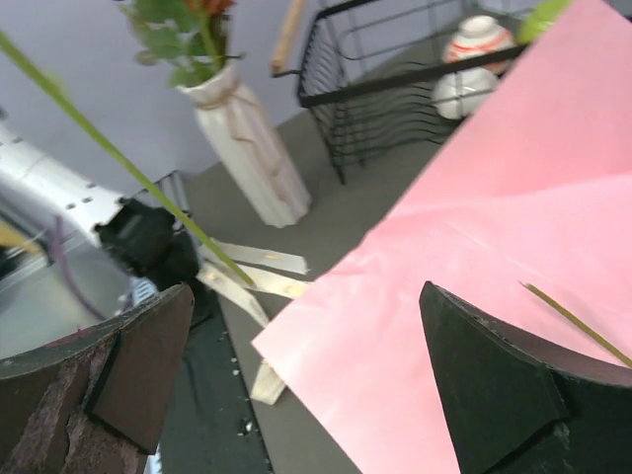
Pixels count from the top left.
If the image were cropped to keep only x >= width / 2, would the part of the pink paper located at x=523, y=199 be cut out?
No.

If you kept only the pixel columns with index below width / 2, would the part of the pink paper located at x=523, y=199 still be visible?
No.

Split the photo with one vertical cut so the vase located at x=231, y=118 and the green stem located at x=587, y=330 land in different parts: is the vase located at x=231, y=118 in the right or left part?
Left.

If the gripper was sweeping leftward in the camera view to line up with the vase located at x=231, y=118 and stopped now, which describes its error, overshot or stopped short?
Stopped short.

